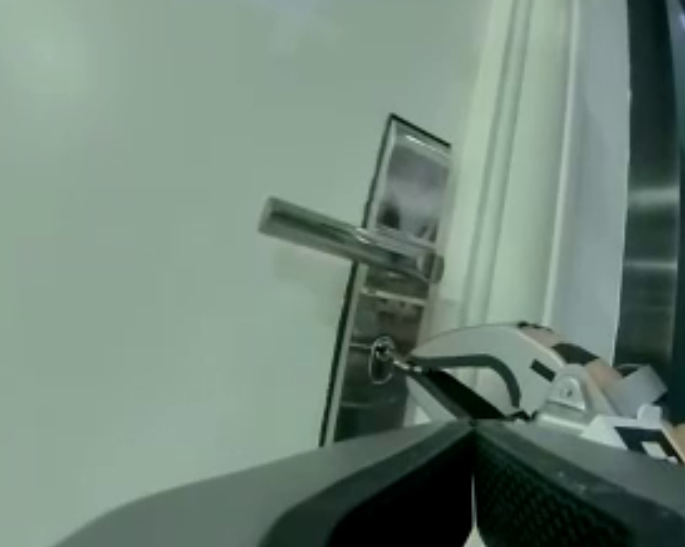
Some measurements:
Give the pixel coordinates of the plate.

x=410, y=184

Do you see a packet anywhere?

No

